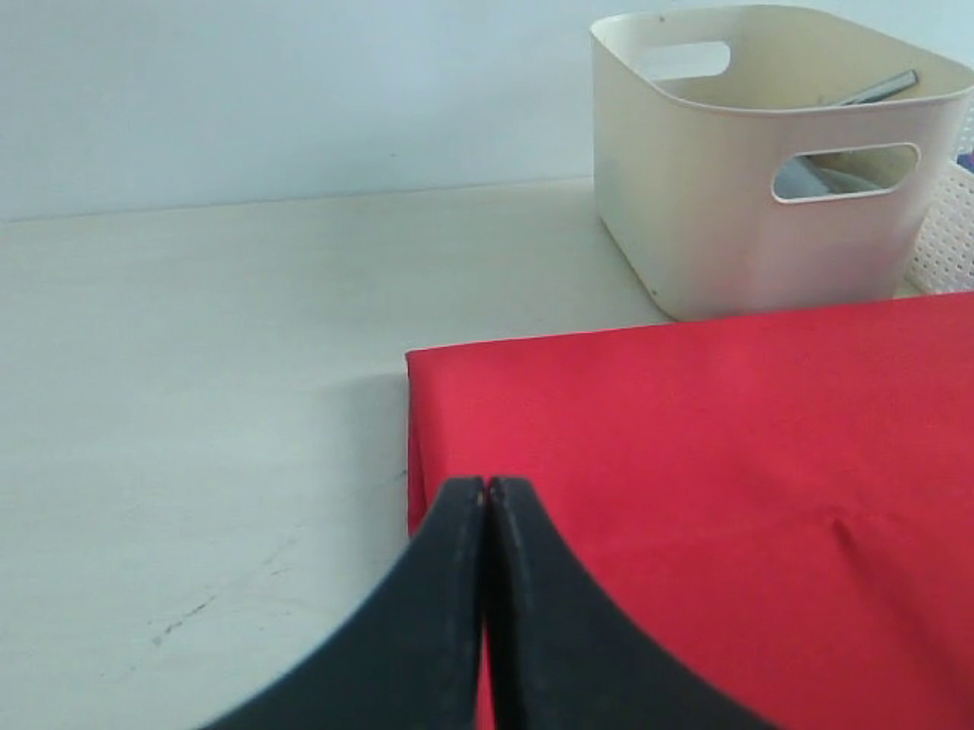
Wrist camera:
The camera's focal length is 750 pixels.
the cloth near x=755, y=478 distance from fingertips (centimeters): 27
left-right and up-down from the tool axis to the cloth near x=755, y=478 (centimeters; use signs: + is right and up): (13, -12)
